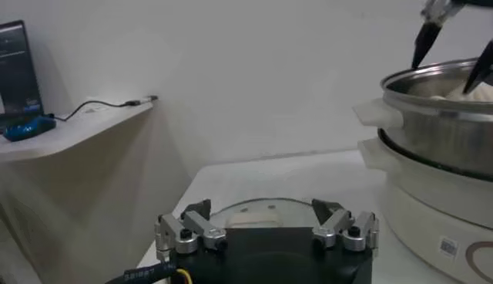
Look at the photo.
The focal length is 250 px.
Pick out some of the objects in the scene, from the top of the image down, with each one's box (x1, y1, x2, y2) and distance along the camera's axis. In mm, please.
1. metal steamer basket: [354, 59, 493, 181], 235 mm
2. white electric steamer pot: [354, 60, 493, 284], 259 mm
3. blue computer mouse: [3, 117, 56, 142], 484 mm

